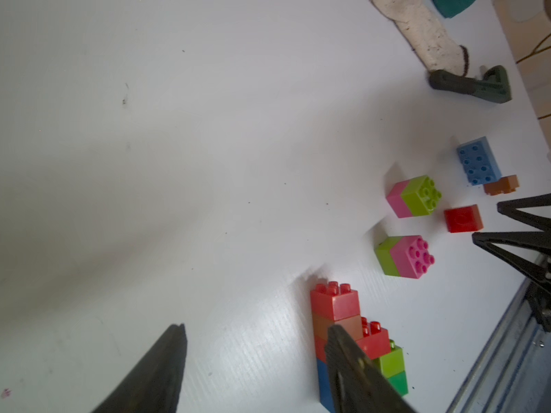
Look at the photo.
Input: If this photo were flipped left-to-right, on which side would the red lego brick at (463, 220) appear, right or left?
Output: Left
Input: Answer false or true: in the wrist camera view, the gripper is to the left of the pink brick at (401, 210).
Output: True
